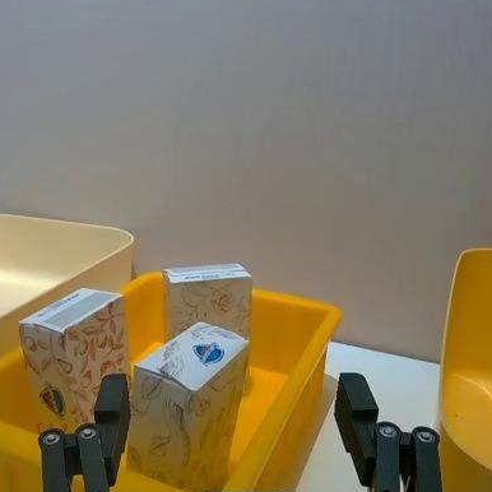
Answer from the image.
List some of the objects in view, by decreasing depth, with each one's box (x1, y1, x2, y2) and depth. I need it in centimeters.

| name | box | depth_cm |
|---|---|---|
| small patterned box | [163, 264, 252, 340] | 36.2 |
| small patterned box | [19, 289, 130, 432] | 28.7 |
| small patterned box | [127, 322, 249, 492] | 23.2 |

